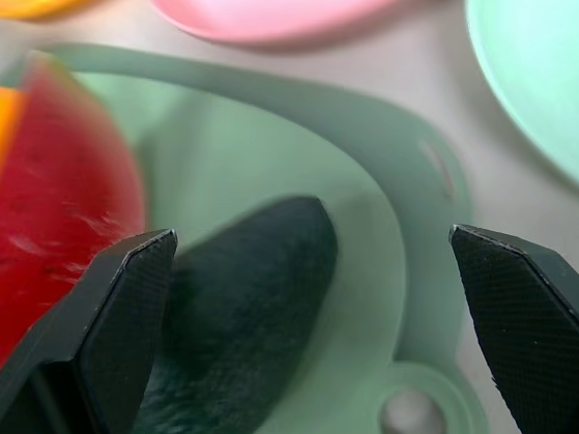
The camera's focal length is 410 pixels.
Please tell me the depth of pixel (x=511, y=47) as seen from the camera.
14.5 cm
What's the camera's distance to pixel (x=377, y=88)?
16.9 cm
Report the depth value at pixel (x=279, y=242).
12.1 cm
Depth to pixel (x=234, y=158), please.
18.0 cm
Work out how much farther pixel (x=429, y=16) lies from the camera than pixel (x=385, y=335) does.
3.6 cm
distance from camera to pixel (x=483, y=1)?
14.7 cm
